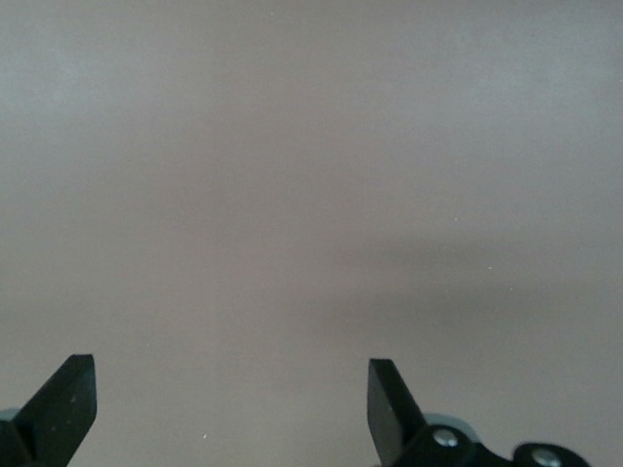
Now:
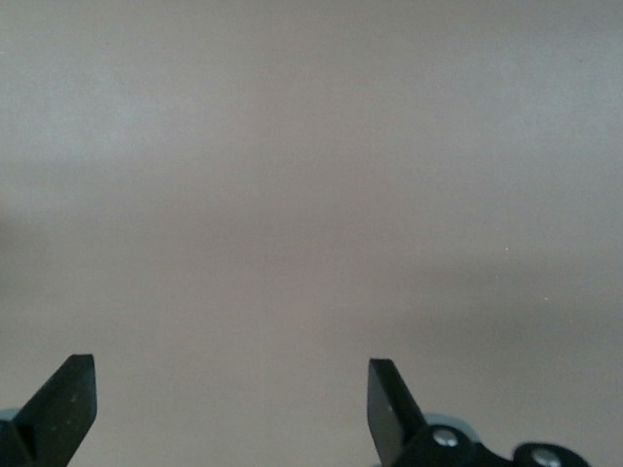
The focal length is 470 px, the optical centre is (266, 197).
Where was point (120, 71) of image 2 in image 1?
[64, 25]
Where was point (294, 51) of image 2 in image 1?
[251, 11]
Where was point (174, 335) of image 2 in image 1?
[122, 305]
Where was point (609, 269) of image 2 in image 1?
[548, 239]
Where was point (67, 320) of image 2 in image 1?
[6, 289]
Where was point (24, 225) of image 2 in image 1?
out of view
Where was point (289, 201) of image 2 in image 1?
[243, 168]
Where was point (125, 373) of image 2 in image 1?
[70, 344]
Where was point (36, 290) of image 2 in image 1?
out of view
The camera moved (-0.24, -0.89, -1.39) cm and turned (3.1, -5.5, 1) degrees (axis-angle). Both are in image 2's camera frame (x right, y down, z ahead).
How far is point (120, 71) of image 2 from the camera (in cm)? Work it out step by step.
In image 1: (64, 25)
Lens distortion: small
With the camera's turn undone = (64, 25) rotated by (-3.1, 5.5, -1) degrees = (116, 62)
Disparity in y = 62 - 71 = -9 px, too small to triangulate
Estimated depth: about 58.0 cm
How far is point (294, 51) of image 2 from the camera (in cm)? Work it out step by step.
In image 1: (251, 11)
Lens distortion: small
With the camera's turn undone = (251, 11) rotated by (-3.1, 5.5, -1) degrees = (293, 40)
Disparity in y = 40 - 51 = -11 px
Pixels from centre = 40 - 197 = -157 px
Depth = (focal length * move down - pixels from centre * move ahead) / disparity = (470 * (-0.89) - (-157) * (-1.39)) / (-11) = (-418.3 - 218.23) / (-11) = -636.53 / (-11) = 57.9 cm
